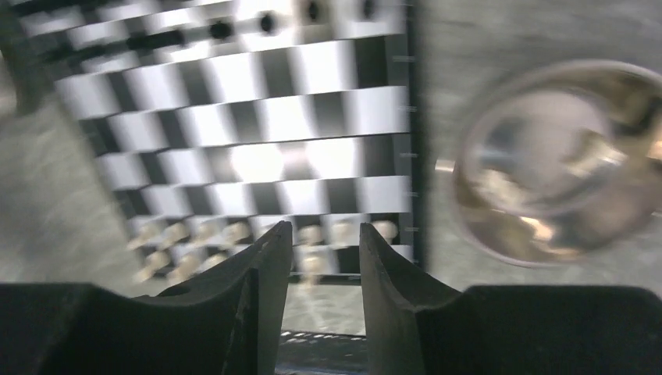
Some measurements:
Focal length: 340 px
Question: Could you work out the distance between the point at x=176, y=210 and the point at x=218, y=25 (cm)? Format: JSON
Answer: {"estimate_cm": 16.6}

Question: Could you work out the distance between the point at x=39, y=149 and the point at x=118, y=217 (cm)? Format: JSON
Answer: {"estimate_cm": 9.3}

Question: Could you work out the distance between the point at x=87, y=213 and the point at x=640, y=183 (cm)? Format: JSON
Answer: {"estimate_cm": 47.1}

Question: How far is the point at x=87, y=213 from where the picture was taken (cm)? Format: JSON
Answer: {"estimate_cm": 34.7}

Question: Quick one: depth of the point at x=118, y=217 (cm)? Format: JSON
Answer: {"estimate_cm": 34.3}

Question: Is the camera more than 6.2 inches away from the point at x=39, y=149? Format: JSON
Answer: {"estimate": true}

